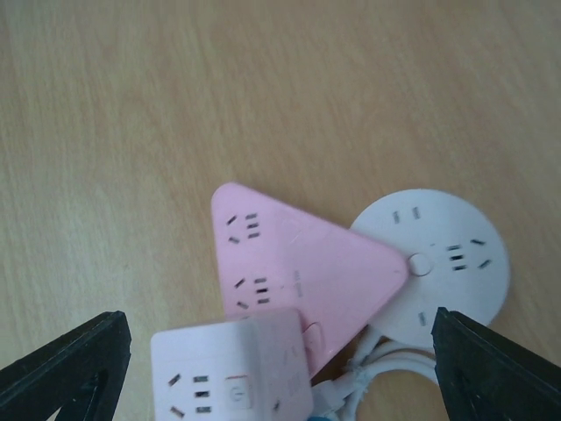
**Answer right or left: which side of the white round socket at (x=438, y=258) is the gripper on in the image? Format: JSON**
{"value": "left"}

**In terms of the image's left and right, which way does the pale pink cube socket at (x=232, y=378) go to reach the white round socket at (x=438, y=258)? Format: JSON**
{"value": "right"}

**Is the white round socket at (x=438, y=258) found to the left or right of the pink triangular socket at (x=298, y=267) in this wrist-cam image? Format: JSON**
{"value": "right"}

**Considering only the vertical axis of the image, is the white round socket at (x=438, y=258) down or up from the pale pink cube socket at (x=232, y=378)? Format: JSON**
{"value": "up"}

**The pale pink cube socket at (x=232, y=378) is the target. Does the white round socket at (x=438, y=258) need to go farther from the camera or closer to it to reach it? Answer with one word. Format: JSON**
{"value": "closer"}

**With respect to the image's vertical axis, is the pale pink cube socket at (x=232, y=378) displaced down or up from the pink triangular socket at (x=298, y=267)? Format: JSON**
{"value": "down"}

